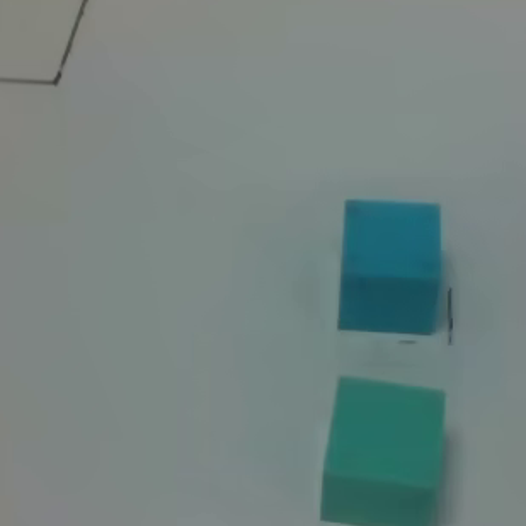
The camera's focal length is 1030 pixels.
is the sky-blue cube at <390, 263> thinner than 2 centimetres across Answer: nope
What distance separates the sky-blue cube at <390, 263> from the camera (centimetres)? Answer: Approximately 41.8 centimetres.
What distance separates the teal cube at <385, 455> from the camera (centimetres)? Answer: It's about 36.5 centimetres away.
